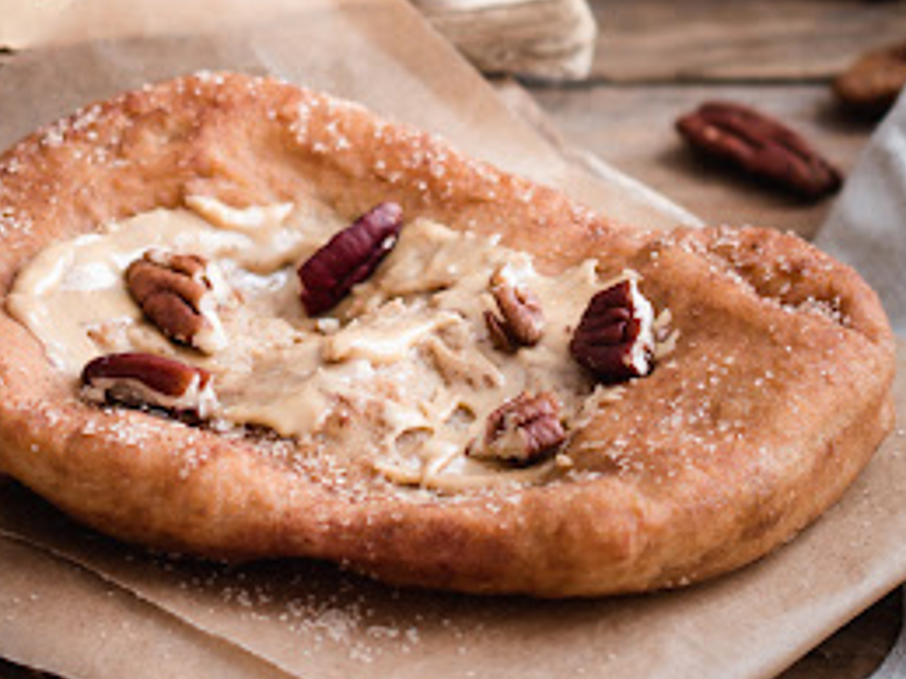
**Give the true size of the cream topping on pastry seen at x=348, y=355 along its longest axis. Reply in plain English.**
It comes to about 10.1cm.

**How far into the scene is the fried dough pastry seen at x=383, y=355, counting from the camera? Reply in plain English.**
It's roughly 71.1cm from the lens.

